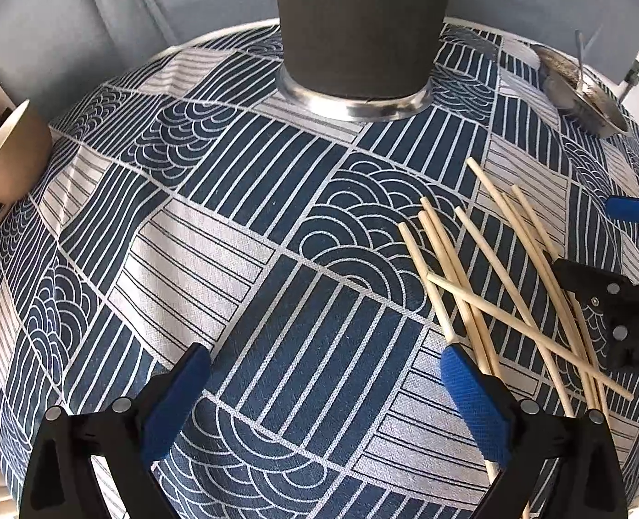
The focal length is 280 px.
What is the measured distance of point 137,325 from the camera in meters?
0.12

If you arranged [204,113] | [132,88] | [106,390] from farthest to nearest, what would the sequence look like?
[132,88], [204,113], [106,390]

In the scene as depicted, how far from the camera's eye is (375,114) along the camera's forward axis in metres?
0.17

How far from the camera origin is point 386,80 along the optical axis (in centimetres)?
14.4

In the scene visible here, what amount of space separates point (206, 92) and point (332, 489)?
0.894 ft

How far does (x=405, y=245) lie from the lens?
0.14 metres

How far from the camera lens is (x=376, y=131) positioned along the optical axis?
16.6 cm

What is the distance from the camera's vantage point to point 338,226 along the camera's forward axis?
143 mm

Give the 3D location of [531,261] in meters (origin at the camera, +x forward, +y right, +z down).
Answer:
(0.136, 0.129, 0.000)

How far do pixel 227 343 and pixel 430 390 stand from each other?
0.10 meters

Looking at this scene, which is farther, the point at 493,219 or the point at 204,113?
the point at 204,113

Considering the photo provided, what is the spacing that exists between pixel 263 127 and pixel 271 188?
5.1 centimetres

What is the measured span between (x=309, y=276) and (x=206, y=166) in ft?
0.31

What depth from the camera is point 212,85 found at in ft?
0.61

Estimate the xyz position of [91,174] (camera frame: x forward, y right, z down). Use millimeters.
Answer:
(160, -181, -68)

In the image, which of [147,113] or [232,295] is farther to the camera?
[147,113]

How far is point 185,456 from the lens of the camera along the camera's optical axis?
0.10 metres

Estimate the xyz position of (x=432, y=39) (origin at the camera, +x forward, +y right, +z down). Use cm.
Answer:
(12.1, 6.8, -13.4)

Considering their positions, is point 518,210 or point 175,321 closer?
point 175,321

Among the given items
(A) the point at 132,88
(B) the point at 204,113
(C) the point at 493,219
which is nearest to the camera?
(C) the point at 493,219

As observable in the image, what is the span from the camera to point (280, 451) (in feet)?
0.34

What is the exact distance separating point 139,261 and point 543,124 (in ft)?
1.13

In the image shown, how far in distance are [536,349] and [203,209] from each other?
0.20 m
